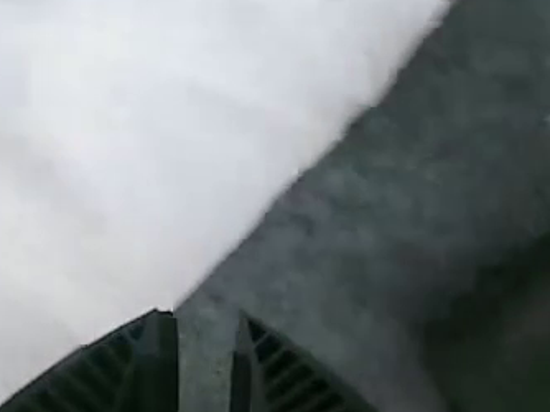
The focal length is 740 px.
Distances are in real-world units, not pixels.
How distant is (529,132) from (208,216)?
10.3 cm

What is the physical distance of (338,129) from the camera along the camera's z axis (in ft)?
0.750

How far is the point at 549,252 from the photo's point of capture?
0.247 metres

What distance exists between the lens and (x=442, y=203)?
0.240 metres

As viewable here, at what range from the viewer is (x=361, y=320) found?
0.248 meters

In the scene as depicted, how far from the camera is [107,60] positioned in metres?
0.213

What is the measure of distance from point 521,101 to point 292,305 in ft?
0.313

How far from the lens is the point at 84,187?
0.728ft

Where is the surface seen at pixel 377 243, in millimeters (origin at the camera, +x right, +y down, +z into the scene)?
(33, 12, 241)

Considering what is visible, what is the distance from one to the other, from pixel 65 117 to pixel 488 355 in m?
0.145

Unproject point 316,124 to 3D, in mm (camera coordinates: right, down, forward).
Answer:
(13, -25, 227)

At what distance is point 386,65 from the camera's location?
8.86 inches

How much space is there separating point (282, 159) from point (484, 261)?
0.076m

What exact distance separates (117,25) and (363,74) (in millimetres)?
74

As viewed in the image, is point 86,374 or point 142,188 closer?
point 86,374

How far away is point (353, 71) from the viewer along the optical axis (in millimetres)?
224

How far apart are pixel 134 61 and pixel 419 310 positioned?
0.401 feet

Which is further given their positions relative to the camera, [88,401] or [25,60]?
[25,60]

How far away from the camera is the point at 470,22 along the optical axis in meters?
0.225

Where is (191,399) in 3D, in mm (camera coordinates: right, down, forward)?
(-28, 65, 247)

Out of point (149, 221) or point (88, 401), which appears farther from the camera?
point (149, 221)
